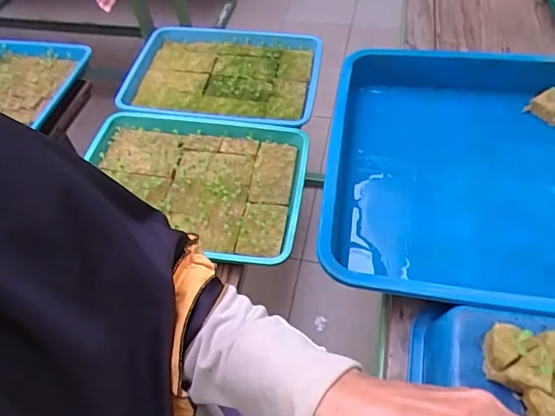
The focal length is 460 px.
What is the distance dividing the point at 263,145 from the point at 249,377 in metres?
0.65

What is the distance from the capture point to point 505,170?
469mm

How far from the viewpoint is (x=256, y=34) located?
3.629 feet

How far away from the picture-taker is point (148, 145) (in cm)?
90.9

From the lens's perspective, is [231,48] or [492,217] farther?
[231,48]

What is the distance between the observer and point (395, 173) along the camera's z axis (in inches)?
18.93

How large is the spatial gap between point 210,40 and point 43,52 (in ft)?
1.37

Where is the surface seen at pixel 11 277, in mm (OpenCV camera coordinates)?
(-123, 32, 212)

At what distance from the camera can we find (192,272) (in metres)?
0.36

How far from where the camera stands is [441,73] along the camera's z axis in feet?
1.75

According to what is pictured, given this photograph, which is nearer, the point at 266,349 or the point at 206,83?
the point at 266,349

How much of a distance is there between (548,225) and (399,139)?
0.17m

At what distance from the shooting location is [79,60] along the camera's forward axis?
3.642 feet

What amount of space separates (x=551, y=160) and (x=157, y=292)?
41.7 cm

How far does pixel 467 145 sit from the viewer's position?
490 millimetres

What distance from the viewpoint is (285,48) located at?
1.09 meters

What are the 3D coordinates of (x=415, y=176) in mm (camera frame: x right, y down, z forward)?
(145, -33, 477)

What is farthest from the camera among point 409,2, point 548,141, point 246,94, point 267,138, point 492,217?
point 246,94

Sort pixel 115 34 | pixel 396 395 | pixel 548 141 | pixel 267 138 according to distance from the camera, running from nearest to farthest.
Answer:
pixel 396 395
pixel 548 141
pixel 267 138
pixel 115 34

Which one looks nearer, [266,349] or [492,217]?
[266,349]

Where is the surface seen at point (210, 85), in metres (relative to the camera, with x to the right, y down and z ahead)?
(-0.150, -0.276, 1.028)

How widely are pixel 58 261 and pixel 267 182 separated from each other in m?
0.61

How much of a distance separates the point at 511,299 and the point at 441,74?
297mm
